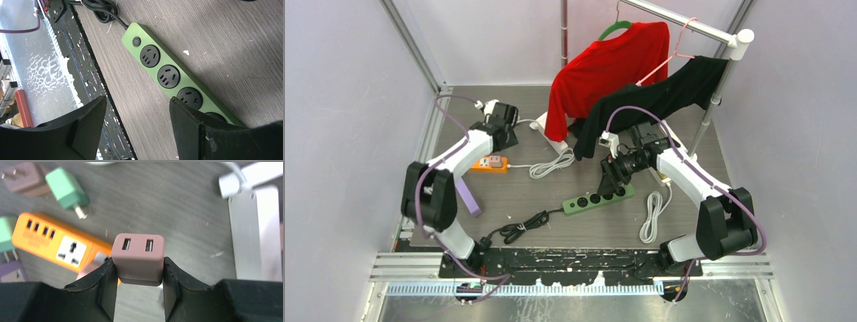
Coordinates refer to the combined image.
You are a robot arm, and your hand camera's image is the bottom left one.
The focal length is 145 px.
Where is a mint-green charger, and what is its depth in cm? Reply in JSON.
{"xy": [67, 188], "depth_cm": 17.3}
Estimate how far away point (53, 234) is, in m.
0.194
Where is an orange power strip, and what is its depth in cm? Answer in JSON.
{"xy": [50, 240], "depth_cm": 19.3}
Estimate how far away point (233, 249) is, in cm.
24.1
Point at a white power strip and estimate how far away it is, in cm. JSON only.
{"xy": [255, 228], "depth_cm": 19.0}
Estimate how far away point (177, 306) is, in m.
0.077
